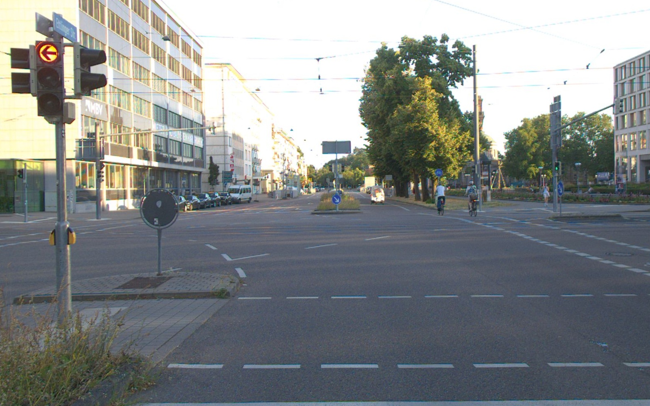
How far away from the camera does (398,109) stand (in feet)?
200

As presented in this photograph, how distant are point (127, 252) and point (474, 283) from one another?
10.2 meters

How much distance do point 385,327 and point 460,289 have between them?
10.5 feet

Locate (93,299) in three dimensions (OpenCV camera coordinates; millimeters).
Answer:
(-3369, 1346, 9850)

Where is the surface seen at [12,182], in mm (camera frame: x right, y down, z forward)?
(-22921, -1428, 49625)

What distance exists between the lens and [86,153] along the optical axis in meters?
46.4

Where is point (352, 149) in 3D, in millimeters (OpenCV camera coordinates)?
(1906, -3622, 46201)

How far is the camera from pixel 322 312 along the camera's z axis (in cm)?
871

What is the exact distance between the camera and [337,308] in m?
9.00

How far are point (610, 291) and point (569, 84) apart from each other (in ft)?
57.5

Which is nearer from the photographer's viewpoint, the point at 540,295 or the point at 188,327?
the point at 188,327

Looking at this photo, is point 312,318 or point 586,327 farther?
point 312,318

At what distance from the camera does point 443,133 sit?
56.6 meters

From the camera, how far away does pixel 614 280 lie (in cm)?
1126

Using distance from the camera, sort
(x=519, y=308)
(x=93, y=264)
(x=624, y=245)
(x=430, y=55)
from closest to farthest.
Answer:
(x=519, y=308) < (x=93, y=264) < (x=624, y=245) < (x=430, y=55)

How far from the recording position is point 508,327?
24.9 ft

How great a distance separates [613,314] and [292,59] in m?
14.9

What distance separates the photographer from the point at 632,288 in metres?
10.5

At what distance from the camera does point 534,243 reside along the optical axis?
1769 centimetres

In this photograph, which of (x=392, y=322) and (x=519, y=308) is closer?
(x=392, y=322)

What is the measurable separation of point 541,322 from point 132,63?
213ft

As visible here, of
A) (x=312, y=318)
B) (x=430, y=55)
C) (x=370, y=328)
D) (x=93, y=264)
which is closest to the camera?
(x=370, y=328)

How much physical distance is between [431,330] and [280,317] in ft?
6.52
